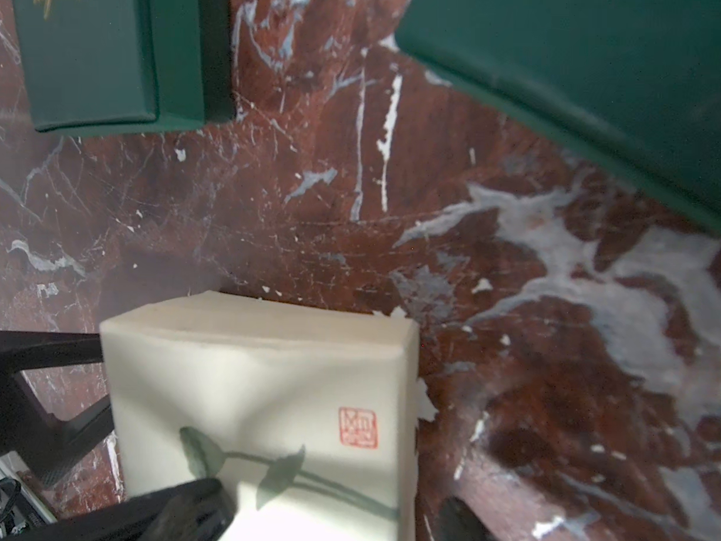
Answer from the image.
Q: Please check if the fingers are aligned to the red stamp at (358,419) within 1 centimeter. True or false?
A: false
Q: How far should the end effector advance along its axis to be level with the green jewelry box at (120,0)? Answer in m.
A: 0.070 meters along the approach axis.
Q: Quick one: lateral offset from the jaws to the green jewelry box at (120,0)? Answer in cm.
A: 5.5 centimeters left, approximately.
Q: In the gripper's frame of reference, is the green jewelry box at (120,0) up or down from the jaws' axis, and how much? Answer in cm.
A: Go 10.5 centimeters up.
